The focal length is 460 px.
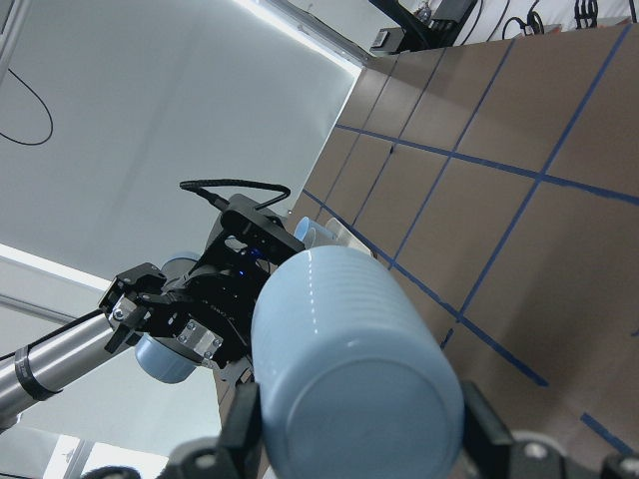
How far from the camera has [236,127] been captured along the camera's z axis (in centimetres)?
199.2

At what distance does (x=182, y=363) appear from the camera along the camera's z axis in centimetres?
53.0

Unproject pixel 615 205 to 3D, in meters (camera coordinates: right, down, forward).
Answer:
(0.352, -0.038, 0.558)

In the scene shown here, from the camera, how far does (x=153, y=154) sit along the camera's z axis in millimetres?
1942

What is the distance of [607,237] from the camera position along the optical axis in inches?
21.68

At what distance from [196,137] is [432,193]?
1349mm

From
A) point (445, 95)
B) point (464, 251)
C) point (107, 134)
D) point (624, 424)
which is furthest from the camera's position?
point (107, 134)

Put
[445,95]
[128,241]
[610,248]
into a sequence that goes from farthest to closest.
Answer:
[128,241], [445,95], [610,248]

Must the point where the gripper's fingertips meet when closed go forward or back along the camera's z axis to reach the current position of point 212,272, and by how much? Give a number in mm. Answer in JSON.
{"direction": "forward", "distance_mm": 228}

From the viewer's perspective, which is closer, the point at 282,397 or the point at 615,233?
the point at 282,397

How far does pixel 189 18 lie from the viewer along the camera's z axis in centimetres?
181.2

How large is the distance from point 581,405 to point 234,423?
50.0cm

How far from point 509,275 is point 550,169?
0.17 metres

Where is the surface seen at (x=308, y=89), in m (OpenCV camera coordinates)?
(-0.075, -0.640, 2.004)

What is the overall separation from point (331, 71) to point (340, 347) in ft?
6.61

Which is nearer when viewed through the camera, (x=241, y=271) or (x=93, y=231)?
(x=241, y=271)

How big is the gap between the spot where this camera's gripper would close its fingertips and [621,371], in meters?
0.45

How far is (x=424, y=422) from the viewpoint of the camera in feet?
0.41

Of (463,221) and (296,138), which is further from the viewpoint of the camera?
(296,138)

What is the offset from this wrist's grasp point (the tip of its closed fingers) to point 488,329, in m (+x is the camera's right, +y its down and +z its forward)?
(0.221, 0.072, 0.494)

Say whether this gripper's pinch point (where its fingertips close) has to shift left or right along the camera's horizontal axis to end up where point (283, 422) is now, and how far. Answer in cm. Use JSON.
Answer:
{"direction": "left", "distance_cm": 2.2}

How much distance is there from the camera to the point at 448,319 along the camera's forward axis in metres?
0.73

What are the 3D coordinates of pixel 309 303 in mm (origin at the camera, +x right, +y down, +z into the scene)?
(-5, 21, 147)

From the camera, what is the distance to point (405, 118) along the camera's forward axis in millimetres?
1126

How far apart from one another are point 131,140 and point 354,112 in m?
1.01

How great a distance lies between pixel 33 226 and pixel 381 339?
2.18 metres

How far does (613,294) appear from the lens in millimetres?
518
